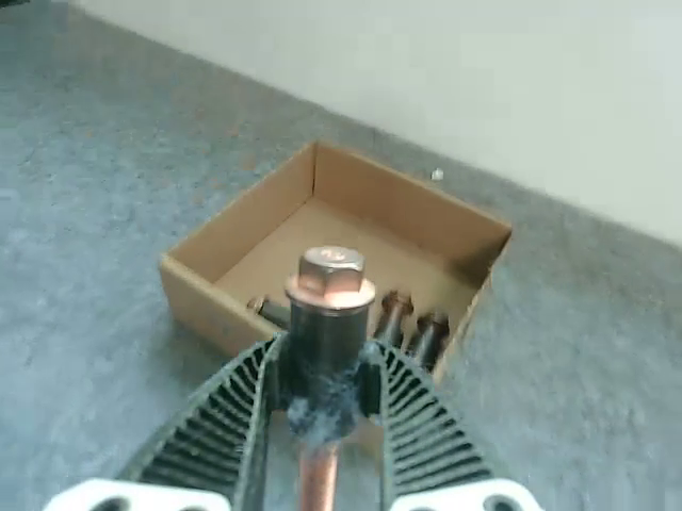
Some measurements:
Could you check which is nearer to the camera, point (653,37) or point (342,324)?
point (342,324)
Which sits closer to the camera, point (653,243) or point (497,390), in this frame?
point (497,390)
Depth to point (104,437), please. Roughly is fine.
about 9 inches
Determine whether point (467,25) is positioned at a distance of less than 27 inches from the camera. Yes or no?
yes
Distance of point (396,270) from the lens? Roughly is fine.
about 13 inches
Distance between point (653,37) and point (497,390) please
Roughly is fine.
about 10 inches
